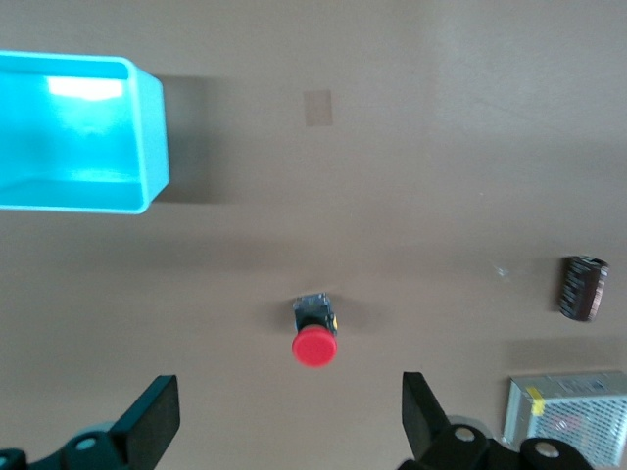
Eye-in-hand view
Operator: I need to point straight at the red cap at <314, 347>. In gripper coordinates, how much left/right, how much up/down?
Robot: right: 0.9 cm, down: 4.3 cm
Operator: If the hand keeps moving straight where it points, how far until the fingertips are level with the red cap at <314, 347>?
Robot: about 15.5 cm
